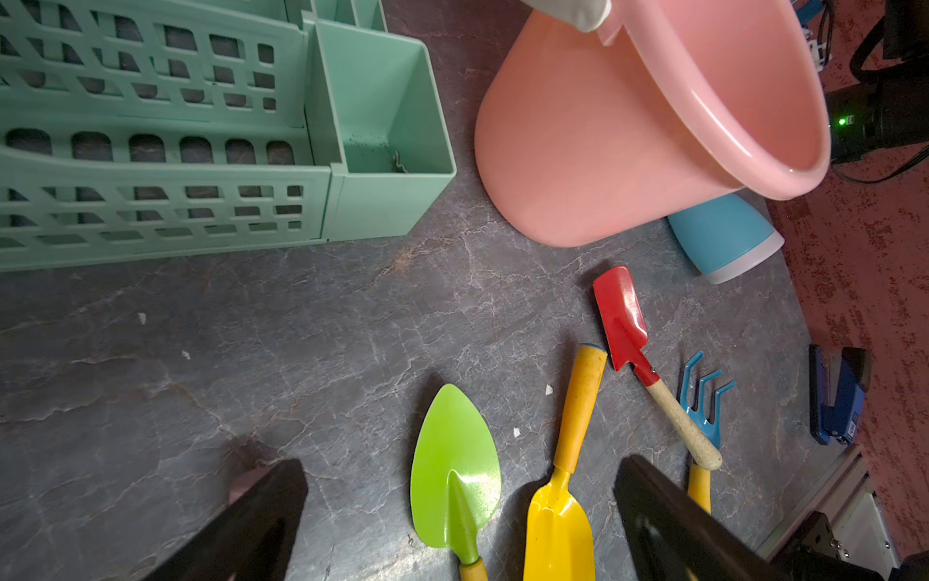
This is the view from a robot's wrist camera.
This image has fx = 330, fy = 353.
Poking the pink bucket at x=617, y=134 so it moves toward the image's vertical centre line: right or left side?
right
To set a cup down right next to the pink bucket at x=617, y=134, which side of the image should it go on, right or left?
right
